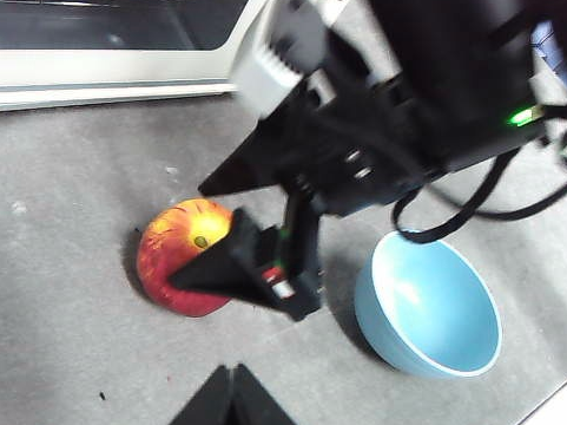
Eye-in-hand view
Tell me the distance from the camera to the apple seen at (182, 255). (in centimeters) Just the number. 33.6
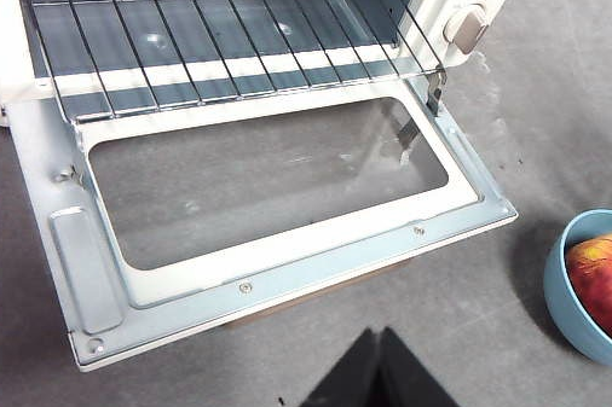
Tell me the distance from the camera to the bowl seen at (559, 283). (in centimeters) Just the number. 38.5
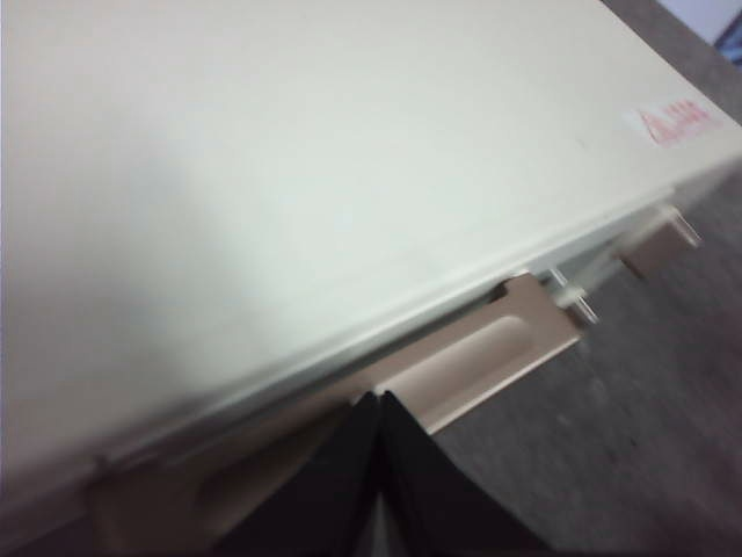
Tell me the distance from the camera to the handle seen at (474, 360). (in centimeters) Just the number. 14.1
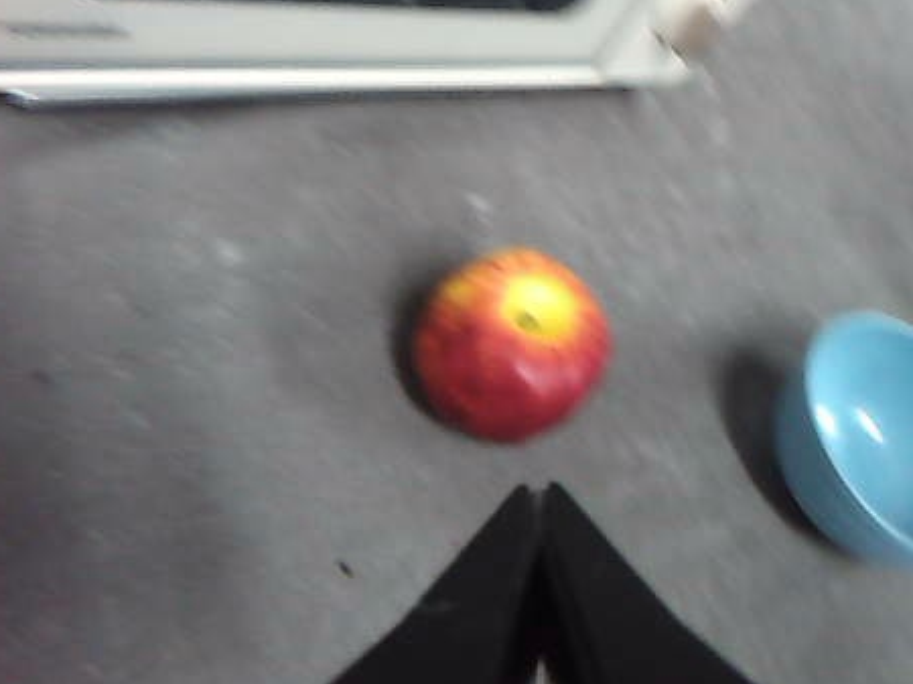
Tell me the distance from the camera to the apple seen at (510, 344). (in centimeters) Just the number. 35.0
